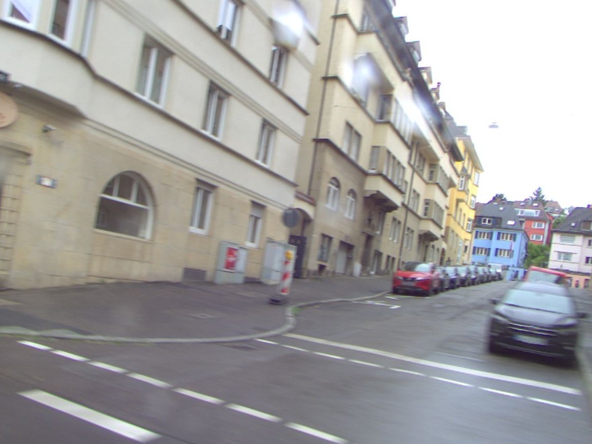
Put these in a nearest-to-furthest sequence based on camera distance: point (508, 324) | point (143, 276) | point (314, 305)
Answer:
point (508, 324)
point (143, 276)
point (314, 305)

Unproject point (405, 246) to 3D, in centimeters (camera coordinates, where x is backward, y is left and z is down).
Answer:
(-4429, -914, 210)

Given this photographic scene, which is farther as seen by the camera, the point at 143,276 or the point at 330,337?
the point at 143,276

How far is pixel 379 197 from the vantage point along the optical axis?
34.2 metres

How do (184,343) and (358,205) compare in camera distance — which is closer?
(184,343)

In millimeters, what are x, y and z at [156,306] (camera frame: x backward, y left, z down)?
(-11520, 3258, 1903)

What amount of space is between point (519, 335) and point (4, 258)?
11.2 metres

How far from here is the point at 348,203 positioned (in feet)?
101

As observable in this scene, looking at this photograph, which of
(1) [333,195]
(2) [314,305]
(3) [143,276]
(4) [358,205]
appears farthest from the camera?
(4) [358,205]

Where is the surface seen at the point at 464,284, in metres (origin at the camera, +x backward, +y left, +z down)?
(-38.64, -12.28, 4.52)

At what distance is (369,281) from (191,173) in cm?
1735

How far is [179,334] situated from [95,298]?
3.58 meters

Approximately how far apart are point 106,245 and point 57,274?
1708mm

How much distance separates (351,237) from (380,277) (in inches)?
290

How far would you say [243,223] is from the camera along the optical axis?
1958 cm

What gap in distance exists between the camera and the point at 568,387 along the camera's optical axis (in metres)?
9.17

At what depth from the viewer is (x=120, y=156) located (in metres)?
13.6

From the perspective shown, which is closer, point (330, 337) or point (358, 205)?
point (330, 337)

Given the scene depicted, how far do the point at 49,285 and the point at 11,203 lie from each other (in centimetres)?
215

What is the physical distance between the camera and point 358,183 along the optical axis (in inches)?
1233

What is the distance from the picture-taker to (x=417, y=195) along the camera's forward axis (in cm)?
4587

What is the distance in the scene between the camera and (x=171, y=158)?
15.5 metres

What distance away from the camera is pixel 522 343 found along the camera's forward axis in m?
11.1
